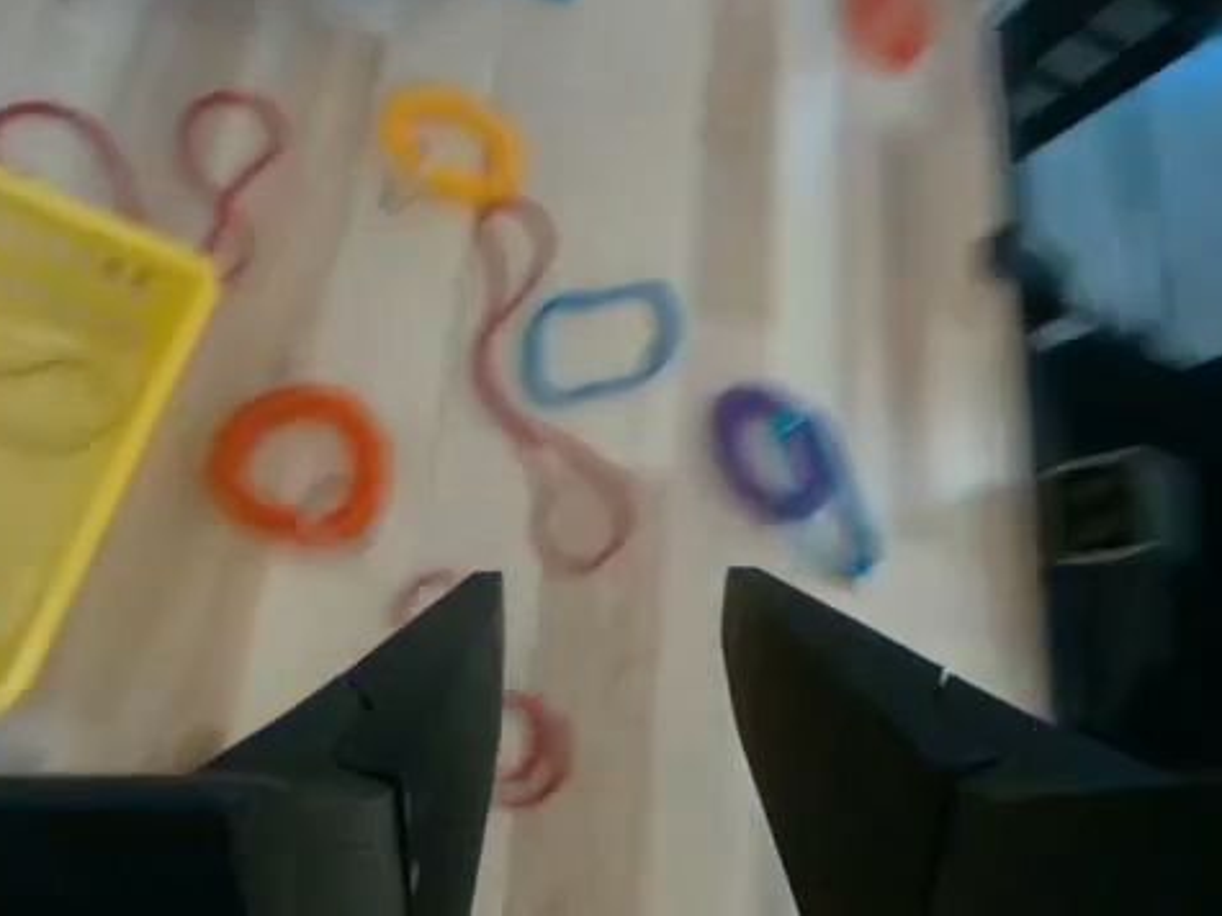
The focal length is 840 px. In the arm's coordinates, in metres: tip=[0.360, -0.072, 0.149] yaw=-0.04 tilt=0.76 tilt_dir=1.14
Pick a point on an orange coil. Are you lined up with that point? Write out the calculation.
Orange coil: at (289, 405)
Spot straight below the gripper: (401, 692)
Error right in the image ≈ -0.041 m
Error up in the image ≈ 0.084 m
Image right, in the arm's axes = (cos(yaw), sin(yaw)) = (cos(-0.04), sin(-0.04)) = (0.999, -0.040)
Image up, in the arm's axes = (-sin(yaw), cos(yaw)) = (0.040, 0.999)
Move = error right · image right + error up · image up = -0.041 · (0.999, -0.040) + 0.084 · (0.040, 0.999) = (-0.038, 0.086) m
Target = tip + move = (0.360, -0.072) + (-0.038, 0.086) = (0.322, 0.014) m
Distance to move = √((-0.038)² + 0.086²) = 0.094 m
Lined up (within 0.02 m)? 0.094 ≥ 0.02, so no
